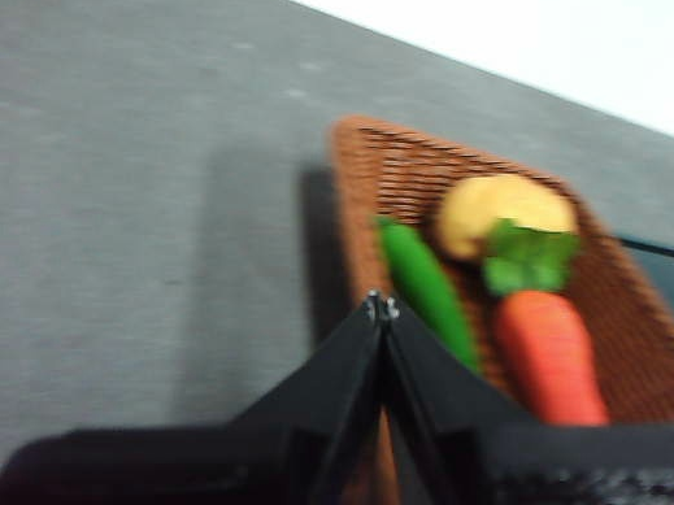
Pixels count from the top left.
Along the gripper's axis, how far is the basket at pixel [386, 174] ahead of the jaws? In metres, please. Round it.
0.25 m
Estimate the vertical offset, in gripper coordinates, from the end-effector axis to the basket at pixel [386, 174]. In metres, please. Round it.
0.05 m down
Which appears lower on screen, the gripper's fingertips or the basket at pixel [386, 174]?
the gripper's fingertips
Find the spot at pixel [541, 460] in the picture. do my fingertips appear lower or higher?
higher
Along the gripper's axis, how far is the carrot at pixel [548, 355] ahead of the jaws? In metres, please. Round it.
0.13 m
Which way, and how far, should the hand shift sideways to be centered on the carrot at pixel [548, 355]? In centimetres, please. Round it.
8 cm right
